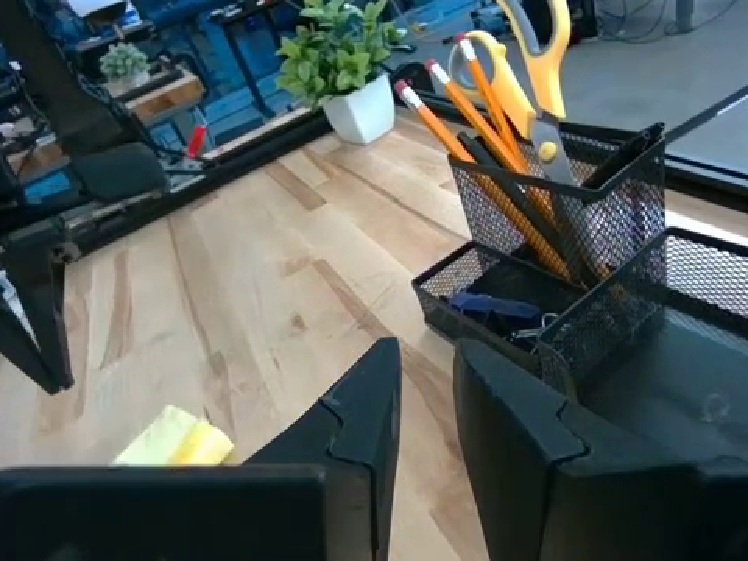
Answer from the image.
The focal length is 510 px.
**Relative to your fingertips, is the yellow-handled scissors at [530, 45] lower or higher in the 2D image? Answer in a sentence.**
The yellow-handled scissors at [530, 45] is higher in the 2D image.

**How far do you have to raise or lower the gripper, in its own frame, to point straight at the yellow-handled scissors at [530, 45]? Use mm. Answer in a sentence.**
The gripper's vertical error to the yellow-handled scissors at [530, 45], expressed in its own frame, is 77 mm up.

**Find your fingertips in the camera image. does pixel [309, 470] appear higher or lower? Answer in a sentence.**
Pixel [309, 470] is lower in the camera image.

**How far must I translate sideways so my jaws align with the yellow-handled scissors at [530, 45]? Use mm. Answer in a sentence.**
To be in line with the yellow-handled scissors at [530, 45], the fingertips should slide 71 mm to the right.

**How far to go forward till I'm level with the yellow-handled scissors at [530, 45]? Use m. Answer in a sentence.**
Measured along the approach axis, the fingertips are short of the yellow-handled scissors at [530, 45] by 0.218 m.

